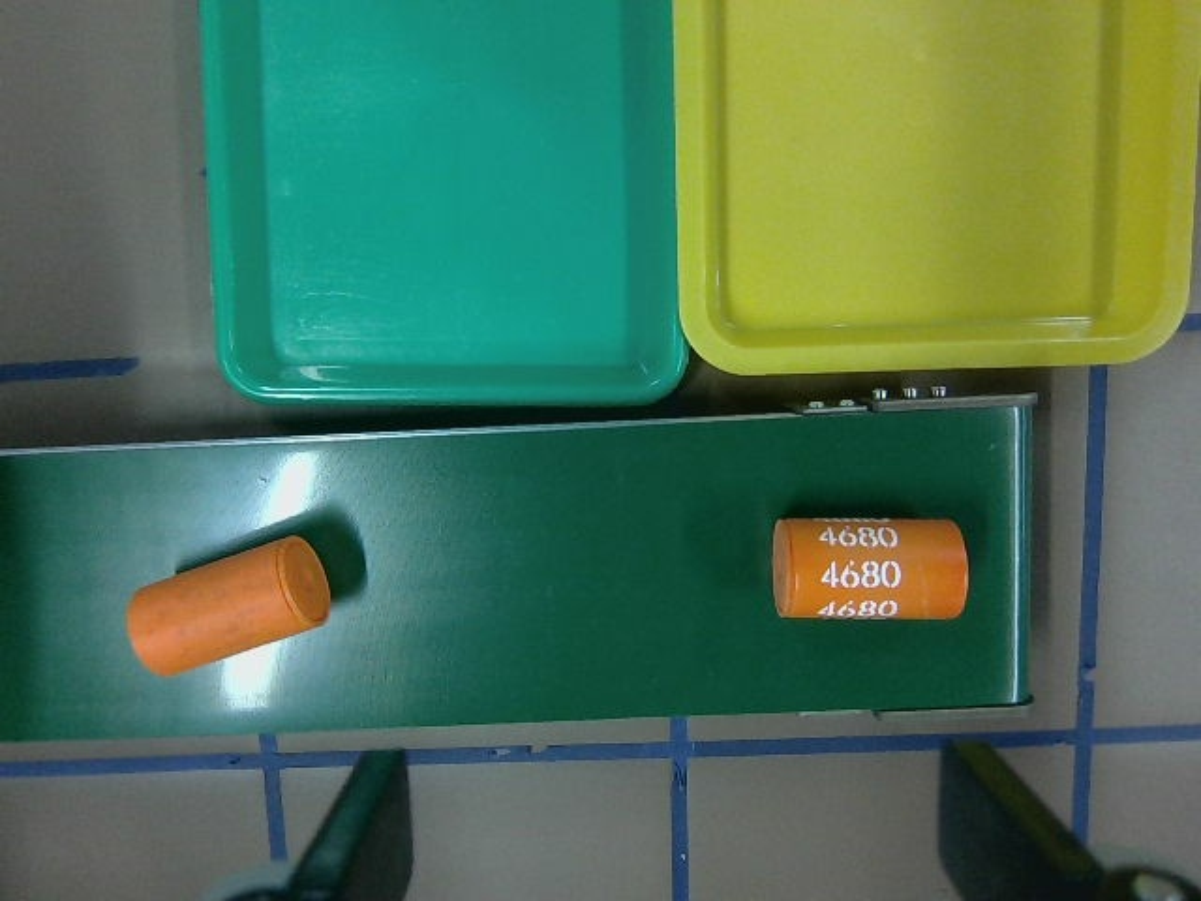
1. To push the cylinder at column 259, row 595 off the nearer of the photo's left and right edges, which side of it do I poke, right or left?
Right
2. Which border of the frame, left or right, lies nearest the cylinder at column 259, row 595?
Left
